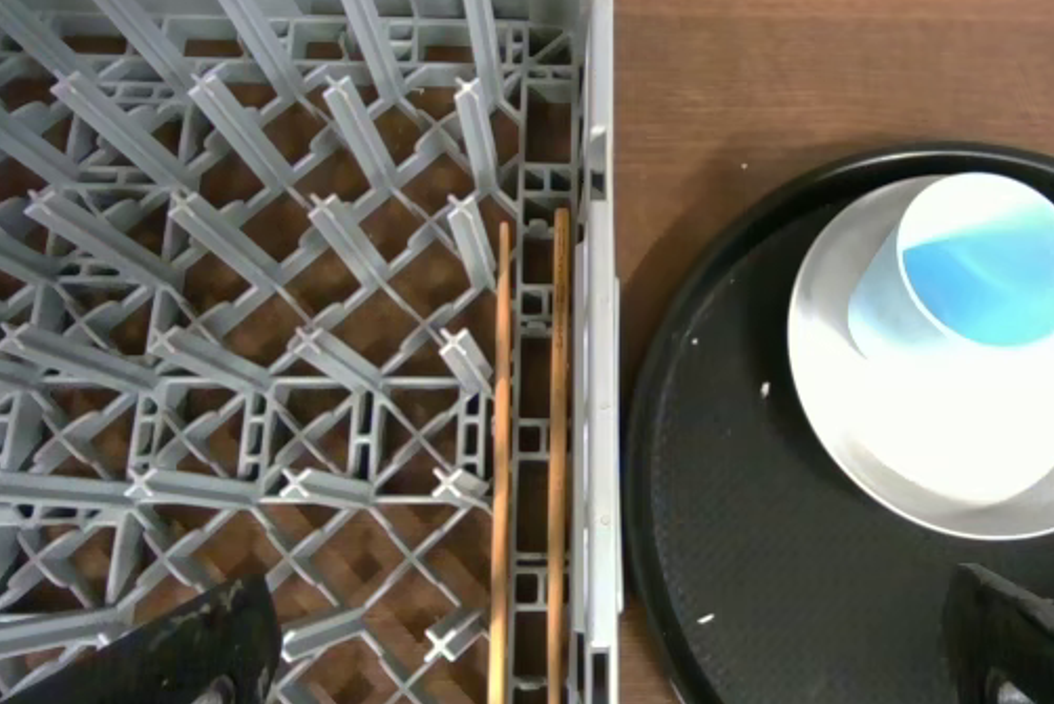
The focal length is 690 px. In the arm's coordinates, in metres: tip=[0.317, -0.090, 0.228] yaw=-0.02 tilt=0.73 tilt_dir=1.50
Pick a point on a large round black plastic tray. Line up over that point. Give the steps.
Large round black plastic tray: at (792, 581)
Spot straight below the gripper: (590, 578)
Error right in the image ≈ 0.098 m
Error up in the image ≈ -0.004 m
Image right, in the arm's axes = (cos(yaw), sin(yaw)) = (cos(-0.02), sin(-0.02)) = (1.000, -0.020)
Image up, in the arm's axes = (-sin(yaw), cos(yaw)) = (0.020, 1.000)
Move = error right × image right + error up × image up = 0.098 × (1.000, -0.020) + (-0.004) × (0.020, 1.000) = (0.098, -0.006) m
New position = tip + move = (0.317, -0.090) + (0.098, -0.006) = (0.415, -0.096) m
Length of the move = √(0.098² + (-0.006)²) = 0.098 m
Lined up already (within 0.02 m)? 0.098 ≥ 0.02, so no
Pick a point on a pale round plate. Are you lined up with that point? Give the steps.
Pale round plate: at (994, 448)
Spot straight below the gripper: (590, 578)
Error right in the image ≈ 0.205 m
Error up in the image ≈ 0.060 m
Image right, in the arm's axes = (cos(yaw), sin(yaw)) = (cos(-0.02), sin(-0.02)) = (1.000, -0.020)
Image up, in the arm's axes = (-sin(yaw), cos(yaw)) = (0.020, 1.000)
Move = error right × image right + error up × image up = 0.205 × (1.000, -0.020) + 0.060 × (0.020, 1.000) = (0.206, 0.056) m
New position = tip + move = (0.317, -0.090) + (0.206, 0.056) = (0.523, -0.034) m
Length of the move = √(0.206² + 0.056²) = 0.213 m
Lined up (within 0.02 m)? 0.213 ≥ 0.02, so no
